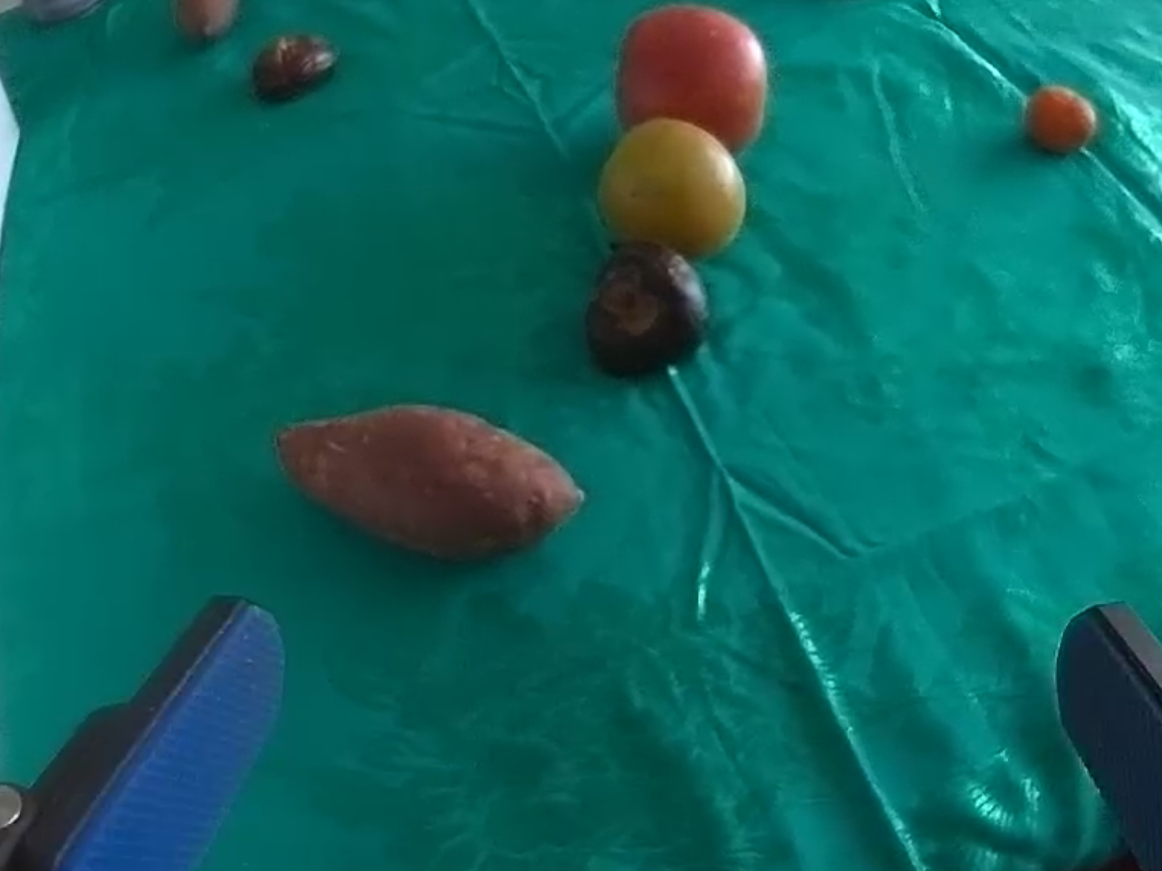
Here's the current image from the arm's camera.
Query: Shifting the sweet potato which way, right or left in the camera view, would widen the horizontal gap between it and the big red fruit @ 688,61?
Result: left
Query: If a vertical crop line were drawn between the dark wrinkled fruit @ 645,316 and the sweet potato, which side, left or right, should you keep to retain the sweet potato?
Result: left
Query: Suppose the sweet potato and the big red fruit @ 688,61 were aligned directly in front of the lens, one behind the other. Which would hide the other, the sweet potato or the big red fruit @ 688,61?
Result: the sweet potato
Query: First claim: the big red fruit @ 688,61 is nearer the camera than the sweet potato. Second claim: the sweet potato is nearer the camera than the big red fruit @ 688,61. Which is true, the second claim or the first claim?
Result: the second claim
Query: In a NumPy image array indexed as img[row, col] with row 0 at the top, is the row index of the sweet potato larger than that of the big red fruit @ 688,61?
Result: yes
